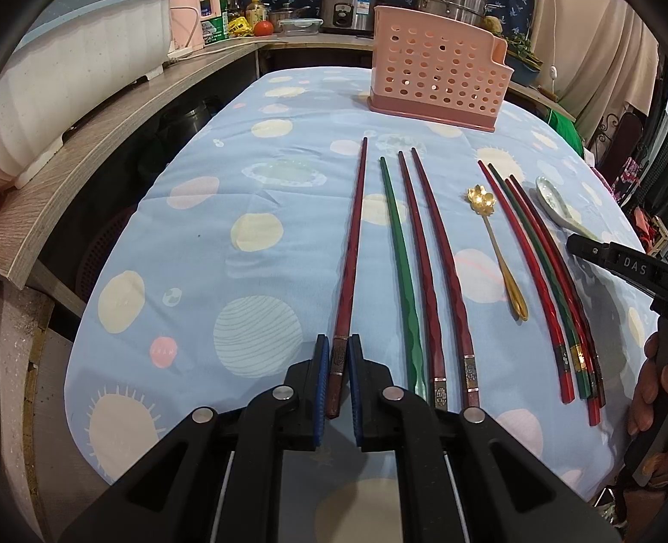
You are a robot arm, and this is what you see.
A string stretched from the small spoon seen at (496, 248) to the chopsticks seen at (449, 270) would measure 5.2 cm.
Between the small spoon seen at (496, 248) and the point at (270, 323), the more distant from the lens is the small spoon seen at (496, 248).
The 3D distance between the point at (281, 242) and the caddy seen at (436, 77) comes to 27.9 cm.
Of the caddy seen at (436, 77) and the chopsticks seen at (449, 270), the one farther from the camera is the caddy.
